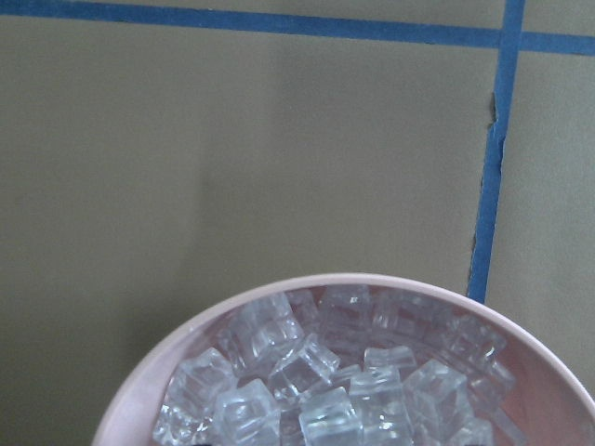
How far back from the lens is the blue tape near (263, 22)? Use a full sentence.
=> The depth of the blue tape near (263, 22) is 23.9 cm.
